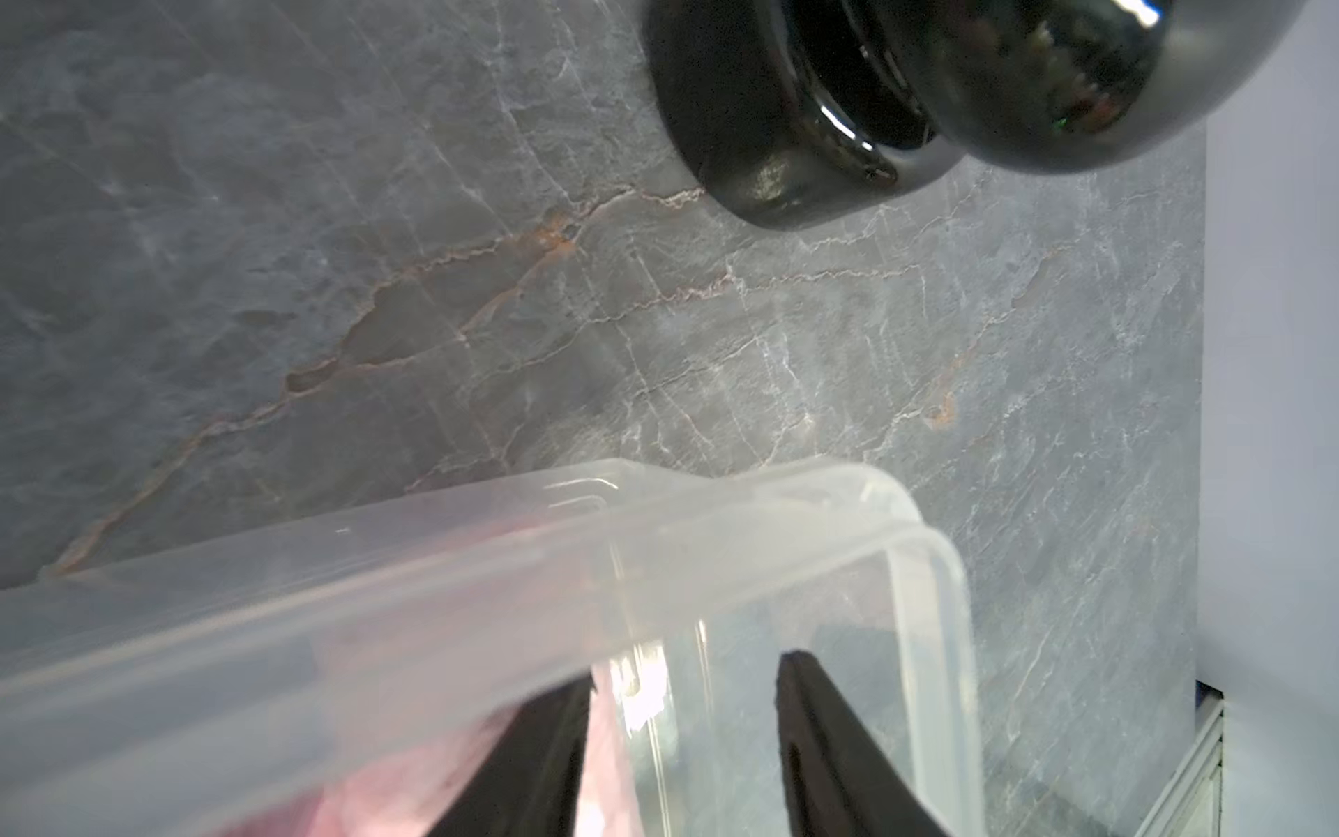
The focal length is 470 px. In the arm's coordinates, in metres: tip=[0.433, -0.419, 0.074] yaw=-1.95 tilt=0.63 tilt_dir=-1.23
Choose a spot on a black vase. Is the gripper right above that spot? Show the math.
Black vase: at (783, 144)
Spot straight below the gripper: (591, 584)
Gap right in the image ≈ 0.037 m
Gap up in the image ≈ 0.110 m
Image right, in the arm's axes = (cos(yaw), sin(yaw)) = (cos(-1.95), sin(-1.95)) = (-0.370, -0.929)
Image up, in the arm's axes = (-sin(yaw), cos(yaw)) = (0.929, -0.370)
Move = gap right * image right + gap up * image up = 0.037 * (-0.370, -0.929) + 0.110 * (0.929, -0.370) = (0.089, -0.075) m
New position = tip + move = (0.433, -0.419) + (0.089, -0.075) = (0.522, -0.494) m
Distance to move = sqrt(0.089^2 + (-0.075)^2) = 0.116 m
Lined up (within 0.02 m)? 0.116 >= 0.02, so no
